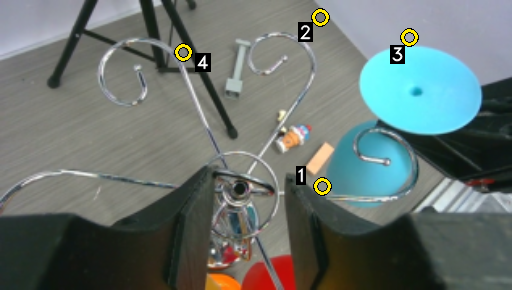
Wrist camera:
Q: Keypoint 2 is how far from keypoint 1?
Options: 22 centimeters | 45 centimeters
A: 45 centimeters
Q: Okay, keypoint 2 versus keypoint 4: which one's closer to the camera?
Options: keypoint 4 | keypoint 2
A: keypoint 4
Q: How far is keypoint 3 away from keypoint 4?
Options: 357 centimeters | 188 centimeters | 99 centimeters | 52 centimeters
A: 52 centimeters
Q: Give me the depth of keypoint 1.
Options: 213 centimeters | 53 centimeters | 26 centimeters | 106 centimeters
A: 53 centimeters
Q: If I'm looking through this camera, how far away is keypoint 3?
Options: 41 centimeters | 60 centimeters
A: 60 centimeters
